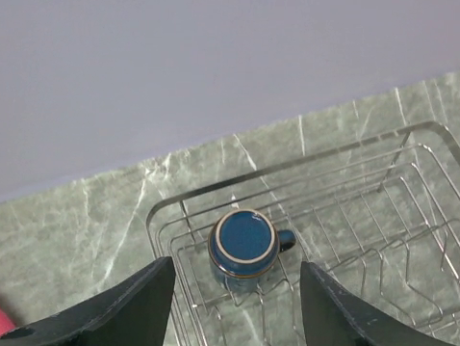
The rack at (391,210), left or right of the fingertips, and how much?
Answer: right 17.3cm
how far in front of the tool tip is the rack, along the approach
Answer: 22.5cm
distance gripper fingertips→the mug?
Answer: 16.7cm
